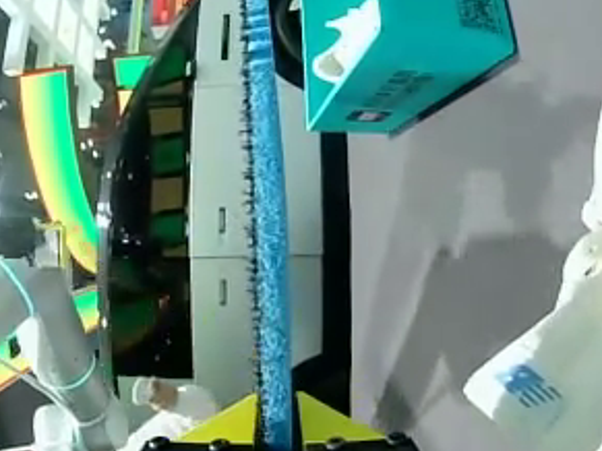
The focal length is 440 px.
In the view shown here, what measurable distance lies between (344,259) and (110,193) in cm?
148.7

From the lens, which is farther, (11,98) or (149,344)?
(11,98)

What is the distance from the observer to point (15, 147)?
231.72 inches

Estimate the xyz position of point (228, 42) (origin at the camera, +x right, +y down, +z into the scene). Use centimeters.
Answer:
(-44.9, -116.7, 259.6)

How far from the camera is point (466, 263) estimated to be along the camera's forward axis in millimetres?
477

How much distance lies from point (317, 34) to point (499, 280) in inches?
19.83

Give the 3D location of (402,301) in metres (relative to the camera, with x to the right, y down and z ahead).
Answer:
(0.161, 0.118, 0.676)

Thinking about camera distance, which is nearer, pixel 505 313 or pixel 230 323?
pixel 505 313

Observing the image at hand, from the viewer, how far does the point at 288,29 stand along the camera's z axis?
266.7cm

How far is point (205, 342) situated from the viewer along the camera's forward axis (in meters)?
2.506

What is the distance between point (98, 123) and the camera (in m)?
6.135

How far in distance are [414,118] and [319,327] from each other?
2138 mm

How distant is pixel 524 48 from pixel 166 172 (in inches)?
98.42

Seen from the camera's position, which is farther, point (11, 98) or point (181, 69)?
point (11, 98)

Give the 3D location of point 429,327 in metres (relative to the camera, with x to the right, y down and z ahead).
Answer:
(0.177, 0.139, 0.573)

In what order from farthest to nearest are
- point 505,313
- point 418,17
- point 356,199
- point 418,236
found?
point 356,199 → point 418,236 → point 505,313 → point 418,17

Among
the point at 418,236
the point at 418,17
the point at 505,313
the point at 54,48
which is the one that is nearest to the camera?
the point at 418,17

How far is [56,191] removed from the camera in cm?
589.0

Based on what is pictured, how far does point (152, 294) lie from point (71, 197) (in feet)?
13.868

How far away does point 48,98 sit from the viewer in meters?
5.850

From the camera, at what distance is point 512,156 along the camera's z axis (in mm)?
382

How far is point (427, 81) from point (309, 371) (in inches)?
94.12

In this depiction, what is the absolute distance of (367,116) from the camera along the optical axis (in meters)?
0.600
